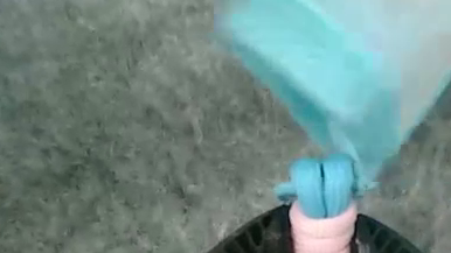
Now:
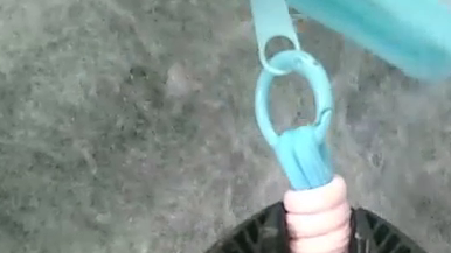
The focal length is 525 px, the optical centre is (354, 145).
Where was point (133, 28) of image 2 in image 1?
hidden
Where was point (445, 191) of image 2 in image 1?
out of view
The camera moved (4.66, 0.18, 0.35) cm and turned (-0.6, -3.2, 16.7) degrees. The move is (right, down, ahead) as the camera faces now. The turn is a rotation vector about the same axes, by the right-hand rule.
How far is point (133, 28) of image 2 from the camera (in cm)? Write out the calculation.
Same point in image 1: hidden, so can't triangulate
Depth by eye ~ 18.6 cm
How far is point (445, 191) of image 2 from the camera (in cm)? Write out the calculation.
Same point in image 1: out of view, so can't triangulate
Depth by eye ~ 19.7 cm
